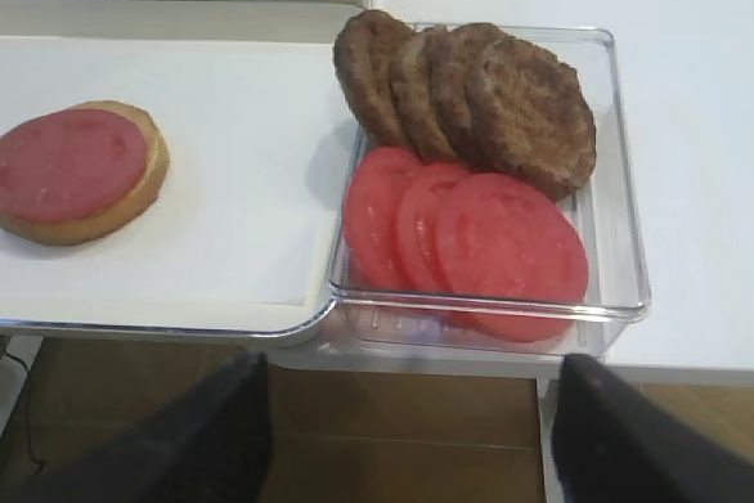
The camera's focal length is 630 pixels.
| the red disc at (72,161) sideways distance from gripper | Left: 17.9 cm. |
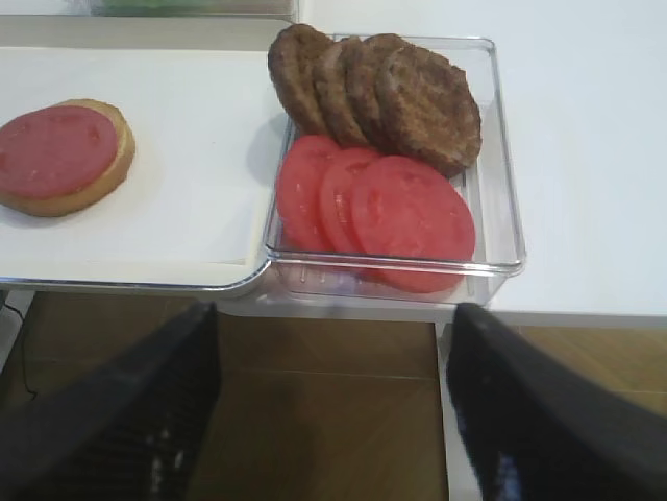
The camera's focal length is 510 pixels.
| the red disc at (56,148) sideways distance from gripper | Left: 18.0 cm. |
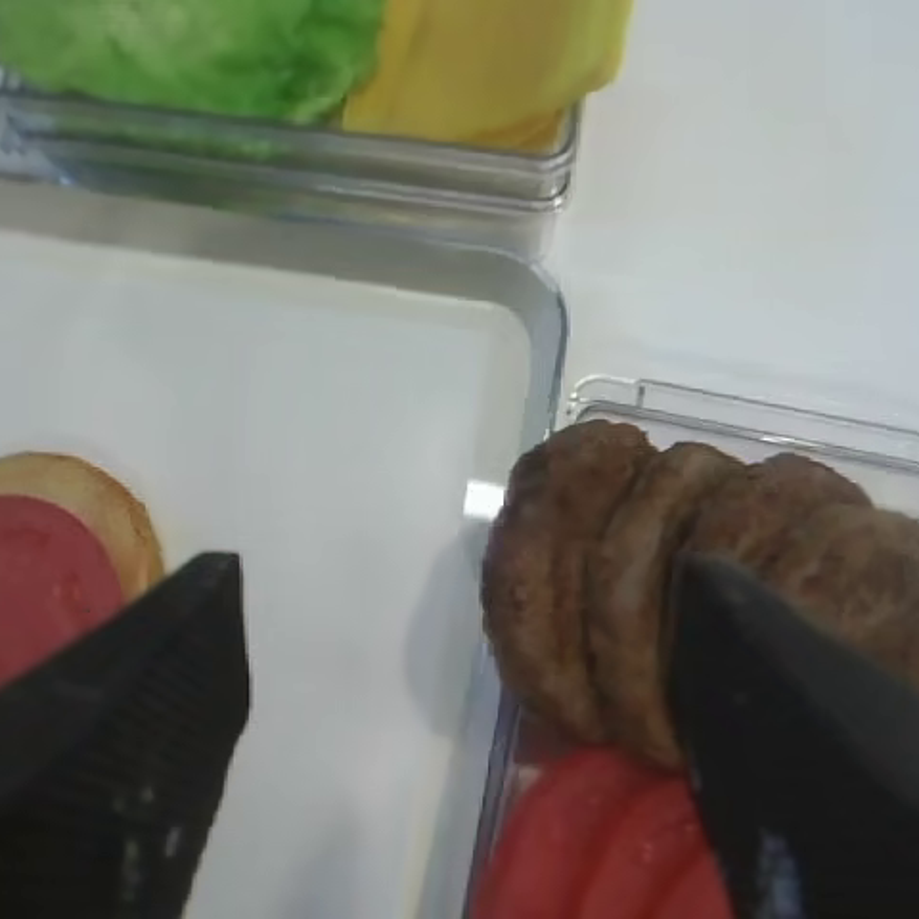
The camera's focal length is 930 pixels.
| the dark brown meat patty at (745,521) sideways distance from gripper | Right: 7.4 cm. |
